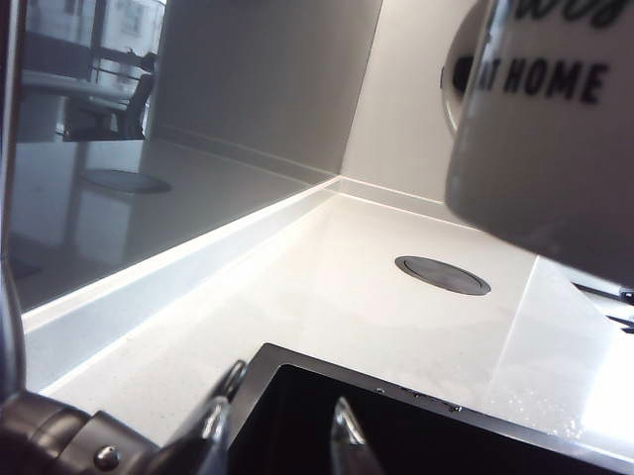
Camera distance of the surface at x=33, y=177, in cm? Number only.
27.6

Find out if the surface at x=471, y=421 is farther than 78 cm from the camera
no

Let me know the depth of the surface at x=354, y=208. Use cm. Number only.
122.9

Is the surface at x=338, y=151 nearer to the camera than the surface at x=296, y=82, or the other way round?
surface at x=296, y=82

Estimate how far the surface at x=33, y=177 lies from the surface at x=296, y=82 in the physical scene. Use cm. Number only.
52.5

Let me check the distance from the surface at x=471, y=421 to the surface at x=354, y=208. Use cm. Number only.
88.4

Which is closer to where the photo was taken from, the surface at x=11, y=285 or the surface at x=415, y=47?
surface at x=11, y=285

